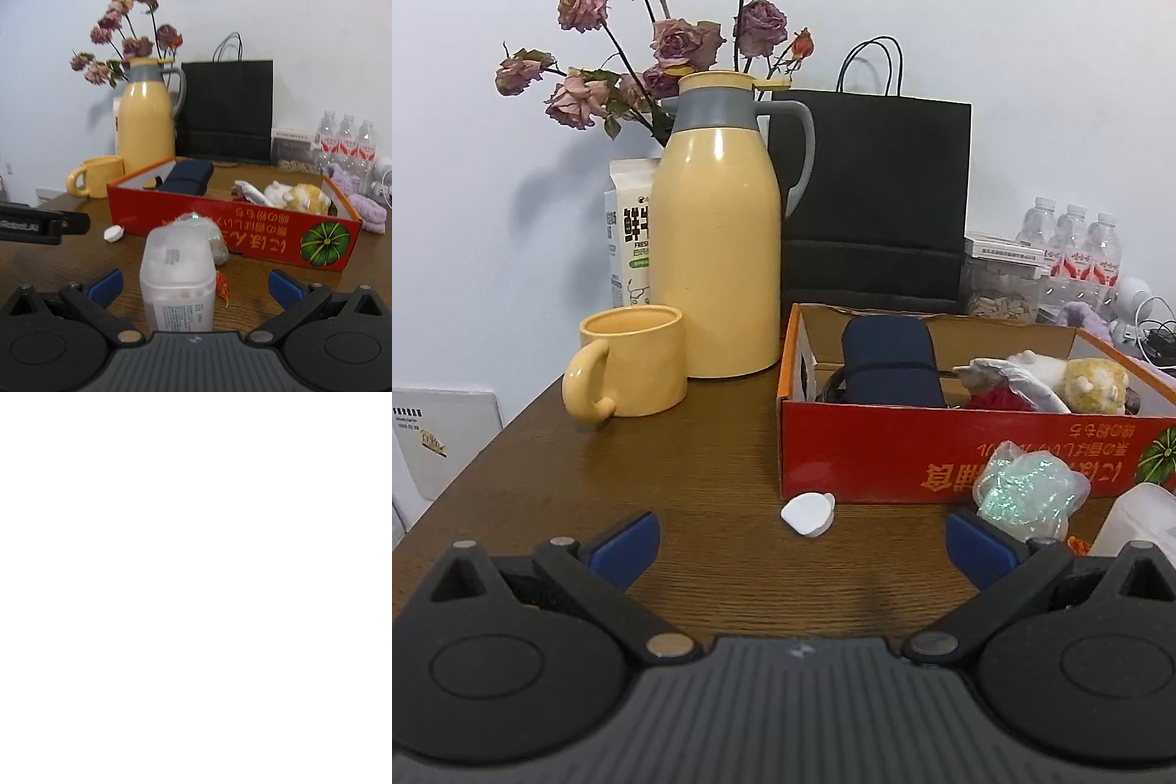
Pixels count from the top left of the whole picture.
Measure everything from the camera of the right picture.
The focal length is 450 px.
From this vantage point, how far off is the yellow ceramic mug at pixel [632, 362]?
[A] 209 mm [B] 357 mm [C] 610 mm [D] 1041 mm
B
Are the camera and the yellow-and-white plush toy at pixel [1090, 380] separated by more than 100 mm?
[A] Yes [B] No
A
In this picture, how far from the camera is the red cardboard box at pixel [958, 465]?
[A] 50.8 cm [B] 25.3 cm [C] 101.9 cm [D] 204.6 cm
B
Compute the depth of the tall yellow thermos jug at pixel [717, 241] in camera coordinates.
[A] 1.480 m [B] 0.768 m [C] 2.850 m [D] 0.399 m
D
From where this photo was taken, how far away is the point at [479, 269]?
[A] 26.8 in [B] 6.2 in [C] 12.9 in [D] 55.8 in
A
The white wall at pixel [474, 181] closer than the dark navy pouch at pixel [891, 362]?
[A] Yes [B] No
B
